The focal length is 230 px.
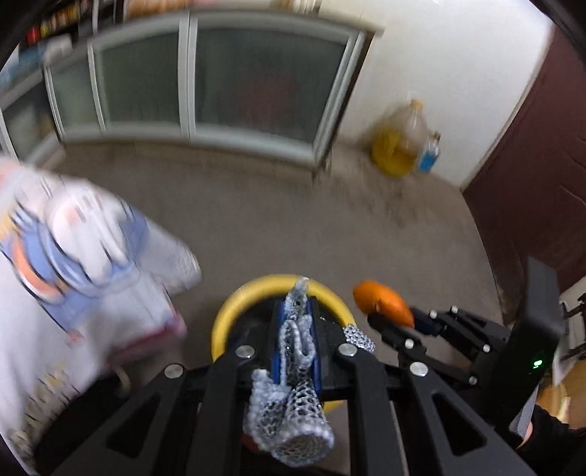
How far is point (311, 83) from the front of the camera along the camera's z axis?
2.346 ft

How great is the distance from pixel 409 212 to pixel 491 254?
70.1cm

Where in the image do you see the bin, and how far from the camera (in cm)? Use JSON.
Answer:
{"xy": [234, 306], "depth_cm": 41.5}

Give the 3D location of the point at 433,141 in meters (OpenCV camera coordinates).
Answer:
(0.887, -0.630, 1.182)

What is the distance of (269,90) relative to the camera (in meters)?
0.76

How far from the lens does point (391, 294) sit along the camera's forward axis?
185 millimetres

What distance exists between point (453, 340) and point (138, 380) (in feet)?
2.44

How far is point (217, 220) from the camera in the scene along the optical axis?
85.0 cm

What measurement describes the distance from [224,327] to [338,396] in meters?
0.37

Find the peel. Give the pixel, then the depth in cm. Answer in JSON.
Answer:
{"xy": [383, 302], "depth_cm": 18.1}

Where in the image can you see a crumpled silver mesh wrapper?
[295, 389]

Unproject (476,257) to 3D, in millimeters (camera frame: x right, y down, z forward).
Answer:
(1126, 99, 1087)

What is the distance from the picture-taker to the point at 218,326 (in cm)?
38.3

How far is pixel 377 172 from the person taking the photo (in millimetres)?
1300

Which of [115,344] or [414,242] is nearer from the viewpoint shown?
[115,344]

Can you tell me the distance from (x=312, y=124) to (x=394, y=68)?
2.466ft

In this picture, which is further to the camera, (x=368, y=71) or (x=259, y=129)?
(x=368, y=71)

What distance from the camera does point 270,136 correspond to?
36.69 inches

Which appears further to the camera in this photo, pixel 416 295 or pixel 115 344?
pixel 416 295

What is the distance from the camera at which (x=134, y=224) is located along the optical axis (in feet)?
0.95
